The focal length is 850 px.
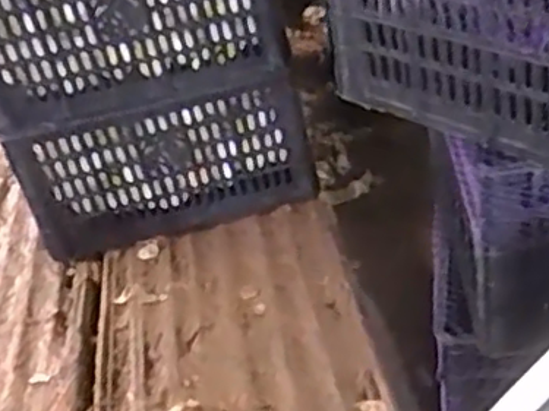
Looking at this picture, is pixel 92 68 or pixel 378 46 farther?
pixel 92 68

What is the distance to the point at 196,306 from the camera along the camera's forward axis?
1225 mm

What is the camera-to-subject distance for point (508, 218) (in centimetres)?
77.5

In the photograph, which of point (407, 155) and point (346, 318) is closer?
point (346, 318)

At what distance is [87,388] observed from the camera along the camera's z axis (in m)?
1.117

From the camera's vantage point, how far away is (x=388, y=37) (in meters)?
0.813

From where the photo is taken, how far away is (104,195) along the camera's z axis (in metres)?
1.329

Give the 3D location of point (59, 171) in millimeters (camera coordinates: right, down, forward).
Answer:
(-317, -50, 1291)

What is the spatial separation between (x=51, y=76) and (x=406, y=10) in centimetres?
61.3

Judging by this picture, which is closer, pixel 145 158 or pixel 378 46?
pixel 378 46

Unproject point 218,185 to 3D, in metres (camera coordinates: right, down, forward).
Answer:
(-0.087, -0.032, 1.349)

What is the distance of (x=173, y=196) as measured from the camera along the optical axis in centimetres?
134.3

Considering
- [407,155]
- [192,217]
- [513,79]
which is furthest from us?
[407,155]

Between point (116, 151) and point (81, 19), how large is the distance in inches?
8.22

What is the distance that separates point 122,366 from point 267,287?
9.03 inches

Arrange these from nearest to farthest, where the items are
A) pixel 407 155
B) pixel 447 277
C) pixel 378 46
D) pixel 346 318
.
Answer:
pixel 378 46, pixel 447 277, pixel 346 318, pixel 407 155

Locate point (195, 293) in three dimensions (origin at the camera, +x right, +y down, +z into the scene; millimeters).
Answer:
(-113, 127, 1242)

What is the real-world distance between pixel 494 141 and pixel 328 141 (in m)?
1.085

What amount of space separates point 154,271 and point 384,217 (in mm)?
465

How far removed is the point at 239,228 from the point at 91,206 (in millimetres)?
228

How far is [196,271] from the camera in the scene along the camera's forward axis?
4.262 ft

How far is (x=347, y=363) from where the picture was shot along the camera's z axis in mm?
1047

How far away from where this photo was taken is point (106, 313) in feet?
4.124
